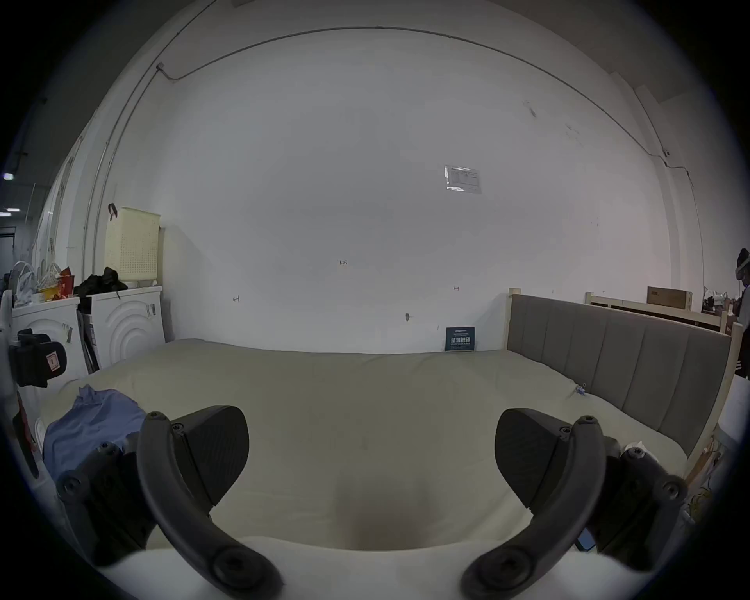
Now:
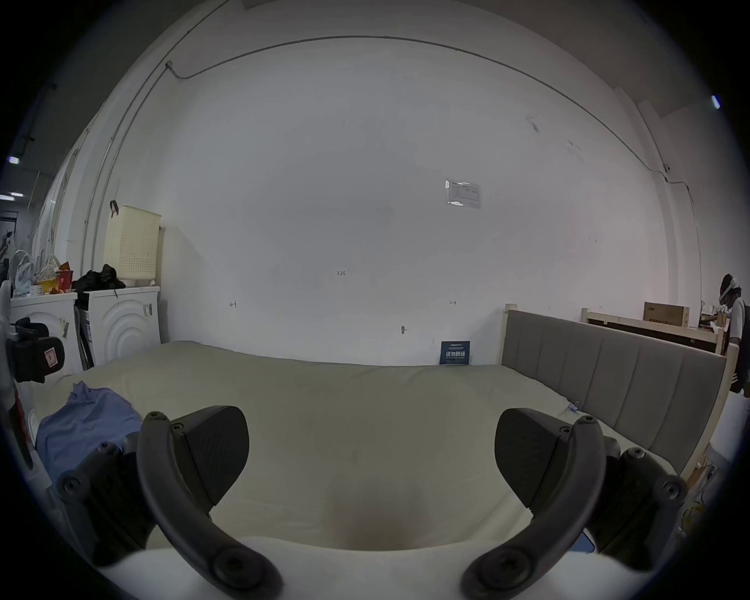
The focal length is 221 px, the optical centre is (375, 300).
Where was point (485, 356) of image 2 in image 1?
[490, 341]
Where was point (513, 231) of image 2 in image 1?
[513, 216]
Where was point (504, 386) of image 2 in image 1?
[510, 371]
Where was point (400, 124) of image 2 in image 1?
[396, 112]
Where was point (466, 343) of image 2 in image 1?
[471, 329]
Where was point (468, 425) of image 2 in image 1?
[475, 410]
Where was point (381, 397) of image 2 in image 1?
[387, 384]
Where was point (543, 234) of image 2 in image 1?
[544, 218]
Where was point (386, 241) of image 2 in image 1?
[386, 230]
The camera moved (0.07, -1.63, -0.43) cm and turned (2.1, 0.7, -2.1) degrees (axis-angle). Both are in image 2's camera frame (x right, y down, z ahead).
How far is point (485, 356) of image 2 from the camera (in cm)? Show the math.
In image 1: (490, 341)
Lens distortion: too large to triangulate
Depth by eye ≈ 117.6 cm
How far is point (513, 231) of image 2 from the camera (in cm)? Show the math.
In image 1: (513, 216)
Lens distortion: too large to triangulate
Depth by eye ≈ 114.3 cm
